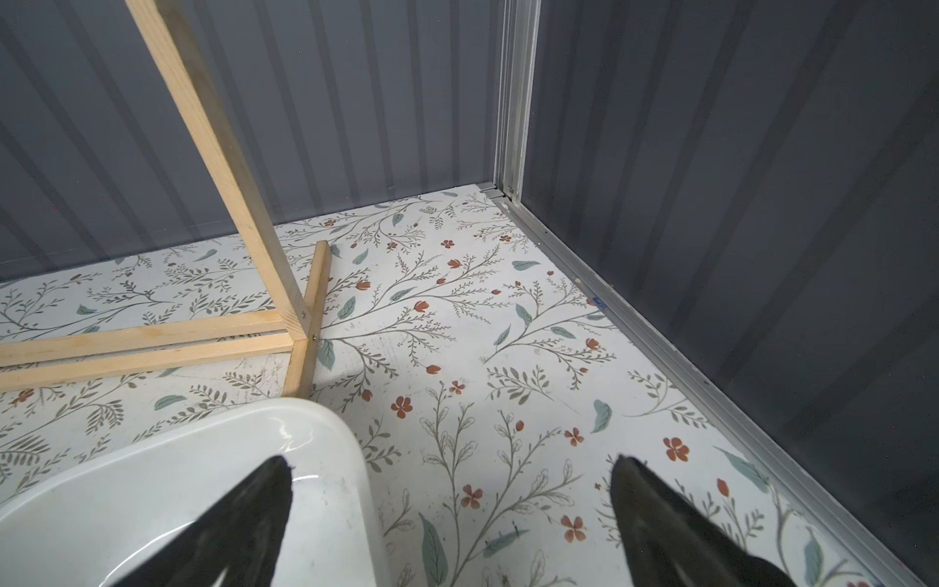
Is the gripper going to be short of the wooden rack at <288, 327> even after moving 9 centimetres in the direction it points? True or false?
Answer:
true
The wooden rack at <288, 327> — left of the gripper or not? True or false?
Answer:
true
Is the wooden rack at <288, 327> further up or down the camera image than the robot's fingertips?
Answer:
up
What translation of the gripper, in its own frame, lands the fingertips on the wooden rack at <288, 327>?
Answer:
13.6 centimetres to the left, 5.7 centimetres down and 16.1 centimetres forward
